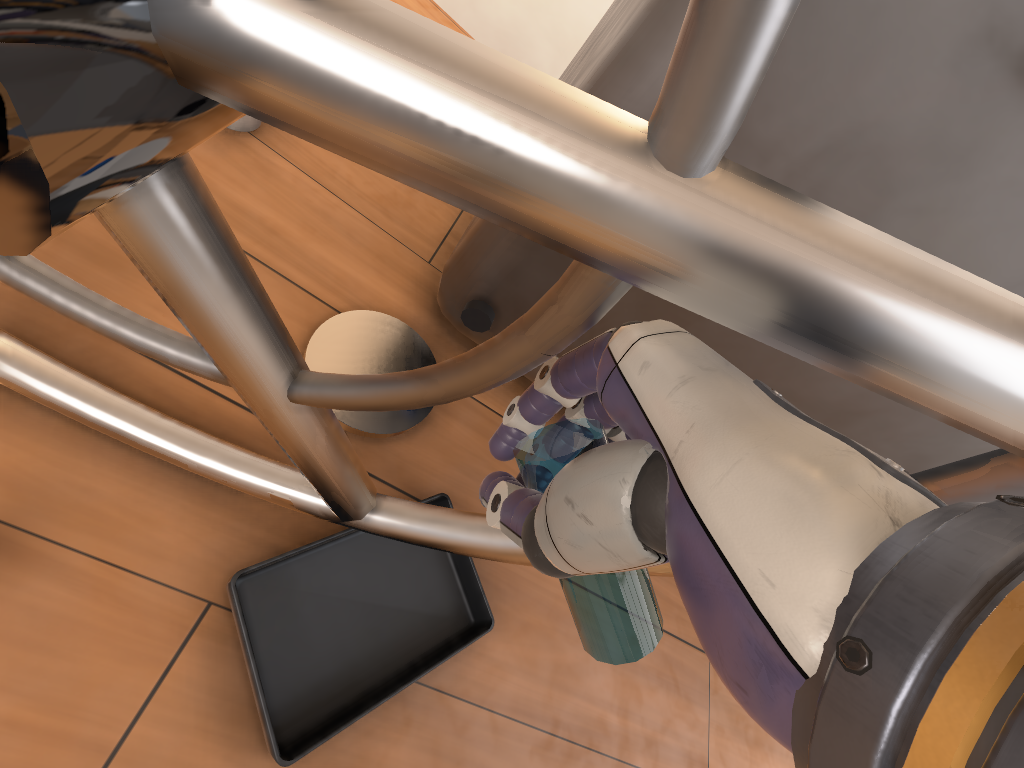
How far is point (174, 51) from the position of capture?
0.09 meters

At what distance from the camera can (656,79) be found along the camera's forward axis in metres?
0.27

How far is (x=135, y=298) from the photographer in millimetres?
358

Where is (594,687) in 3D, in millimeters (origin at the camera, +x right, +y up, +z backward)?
(81, -298, -447)

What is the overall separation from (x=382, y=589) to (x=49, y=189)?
35.5 cm

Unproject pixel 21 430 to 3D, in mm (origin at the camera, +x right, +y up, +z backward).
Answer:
(-315, -30, -293)

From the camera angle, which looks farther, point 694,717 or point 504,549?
point 694,717

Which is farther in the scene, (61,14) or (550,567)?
(550,567)

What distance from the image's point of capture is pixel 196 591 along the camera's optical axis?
31.0 centimetres

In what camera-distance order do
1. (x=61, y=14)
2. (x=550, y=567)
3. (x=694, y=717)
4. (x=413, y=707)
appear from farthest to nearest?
(x=694, y=717), (x=413, y=707), (x=550, y=567), (x=61, y=14)

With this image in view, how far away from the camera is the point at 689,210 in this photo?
0.09m

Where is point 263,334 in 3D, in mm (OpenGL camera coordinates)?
(-98, 19, -179)

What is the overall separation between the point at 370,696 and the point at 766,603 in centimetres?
35.7

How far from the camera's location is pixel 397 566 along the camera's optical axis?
0.39 metres

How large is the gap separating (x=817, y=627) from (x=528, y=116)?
9.3 cm

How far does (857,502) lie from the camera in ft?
0.22

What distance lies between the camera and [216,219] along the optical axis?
15.0cm

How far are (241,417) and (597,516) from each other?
357 millimetres

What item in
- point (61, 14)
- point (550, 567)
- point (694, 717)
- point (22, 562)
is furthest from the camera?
point (694, 717)

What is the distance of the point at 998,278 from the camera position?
0.30m

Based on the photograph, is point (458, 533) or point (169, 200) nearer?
point (169, 200)

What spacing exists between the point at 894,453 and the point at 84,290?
2.050ft

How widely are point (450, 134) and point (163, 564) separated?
35.5 cm
